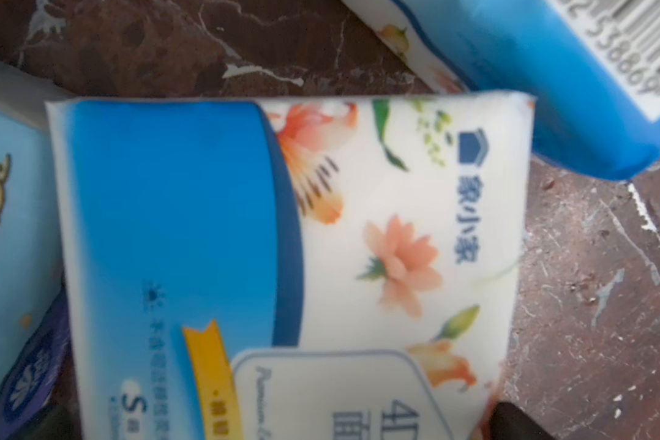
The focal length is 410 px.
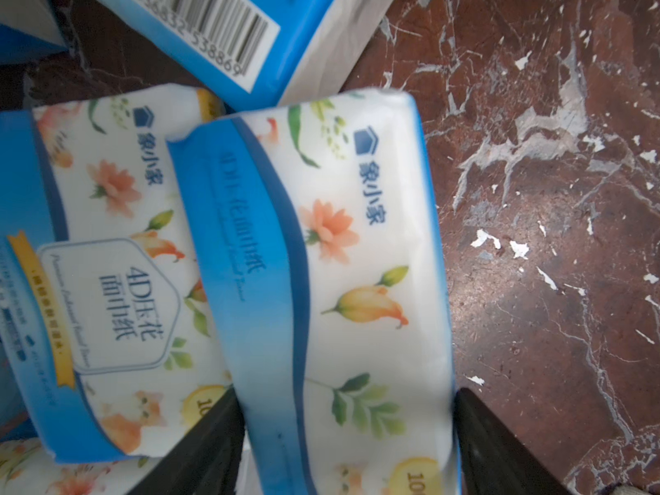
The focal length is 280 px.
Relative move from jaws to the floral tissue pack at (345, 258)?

0.2 centimetres left, then 5.2 centimetres up, then 0.2 centimetres forward

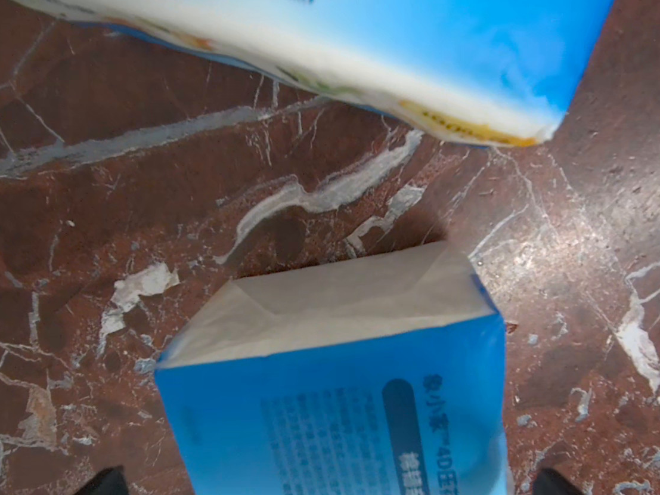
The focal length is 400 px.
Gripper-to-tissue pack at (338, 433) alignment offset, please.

0.1 centimetres right, then 0.8 centimetres up

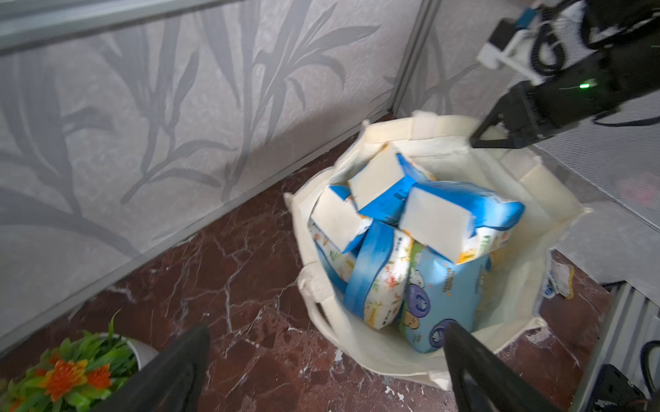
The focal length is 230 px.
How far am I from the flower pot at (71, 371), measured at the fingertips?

30.8 centimetres

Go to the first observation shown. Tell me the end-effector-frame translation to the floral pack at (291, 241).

0.1 centimetres right, then 4.8 centimetres up, then 0.2 centimetres back

